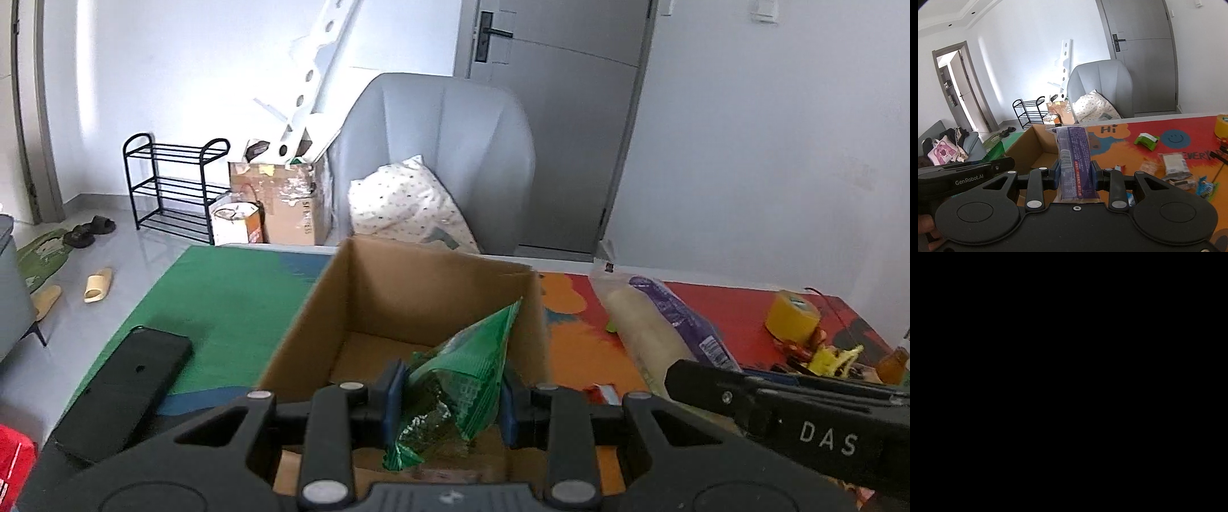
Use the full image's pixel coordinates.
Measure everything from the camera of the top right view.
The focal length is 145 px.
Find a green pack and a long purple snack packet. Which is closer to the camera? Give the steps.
Green pack: at (1147, 138), depth ≈ 35.5 cm
Long purple snack packet: at (1074, 155), depth ≈ 13.4 cm
Compare the depths: 13.4 < 35.5
Closer to the camera: long purple snack packet
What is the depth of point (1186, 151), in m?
0.30
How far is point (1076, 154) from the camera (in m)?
0.14
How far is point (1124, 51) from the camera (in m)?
1.60
